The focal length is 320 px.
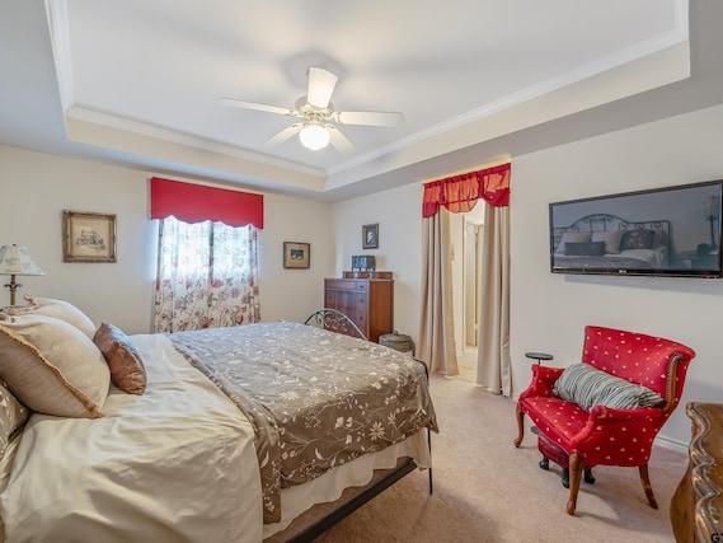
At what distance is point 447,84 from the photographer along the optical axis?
2.47 meters

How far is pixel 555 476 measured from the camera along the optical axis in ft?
6.88

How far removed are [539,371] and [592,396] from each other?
38 centimetres

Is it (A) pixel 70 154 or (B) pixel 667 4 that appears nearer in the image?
(B) pixel 667 4

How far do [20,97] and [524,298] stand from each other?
437 cm

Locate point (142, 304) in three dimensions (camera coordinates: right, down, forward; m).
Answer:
(-2.65, 0.40, 3.84)

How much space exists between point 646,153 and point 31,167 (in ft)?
18.3

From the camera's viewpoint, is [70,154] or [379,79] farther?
[70,154]

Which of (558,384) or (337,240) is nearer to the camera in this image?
(558,384)

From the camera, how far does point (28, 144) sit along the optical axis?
300 centimetres

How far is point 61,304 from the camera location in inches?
71.9

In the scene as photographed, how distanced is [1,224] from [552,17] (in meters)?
4.80

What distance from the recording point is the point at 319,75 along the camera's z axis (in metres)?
2.02

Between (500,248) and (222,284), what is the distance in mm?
3541

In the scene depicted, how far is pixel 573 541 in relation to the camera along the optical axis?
1.61 meters

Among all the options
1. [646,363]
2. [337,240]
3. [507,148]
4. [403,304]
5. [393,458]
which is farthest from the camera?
[337,240]

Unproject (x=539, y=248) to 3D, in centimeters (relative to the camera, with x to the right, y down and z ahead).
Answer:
(172, -22, 314)

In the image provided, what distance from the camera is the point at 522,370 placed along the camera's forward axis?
129 inches

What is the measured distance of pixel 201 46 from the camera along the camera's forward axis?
2041 mm

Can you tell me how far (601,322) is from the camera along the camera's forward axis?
9.16ft

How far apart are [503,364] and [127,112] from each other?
174 inches

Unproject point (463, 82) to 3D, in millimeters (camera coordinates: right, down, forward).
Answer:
(768, -1435, 2440)

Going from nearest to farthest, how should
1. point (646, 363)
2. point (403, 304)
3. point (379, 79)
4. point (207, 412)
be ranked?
point (207, 412) < point (646, 363) < point (379, 79) < point (403, 304)
